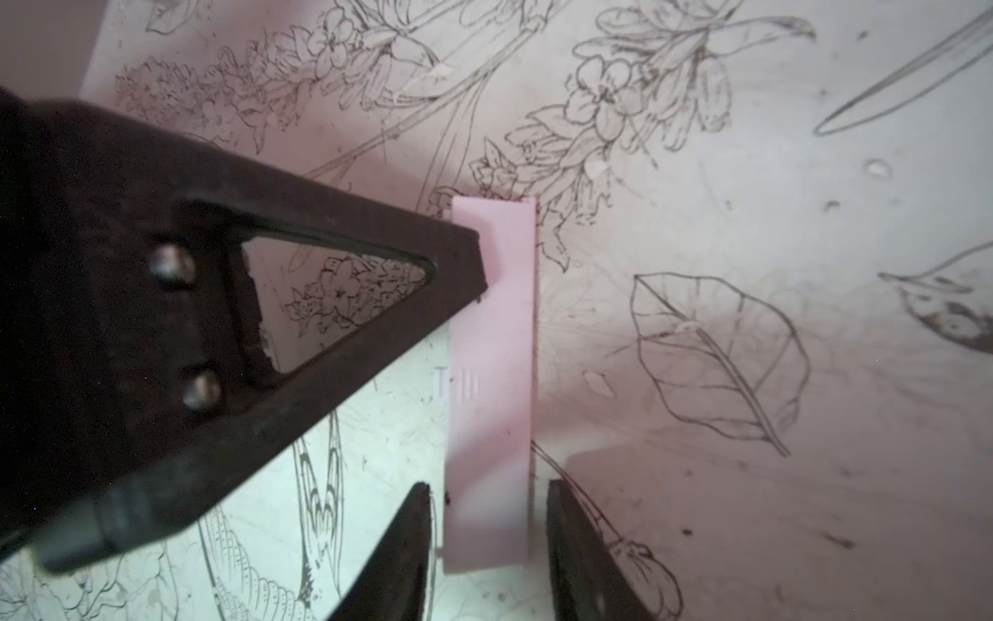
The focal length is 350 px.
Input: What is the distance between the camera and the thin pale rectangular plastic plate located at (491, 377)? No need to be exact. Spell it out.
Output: ninety-nine millimetres
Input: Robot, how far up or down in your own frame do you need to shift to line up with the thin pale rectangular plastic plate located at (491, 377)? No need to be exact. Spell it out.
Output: up twenty-seven millimetres
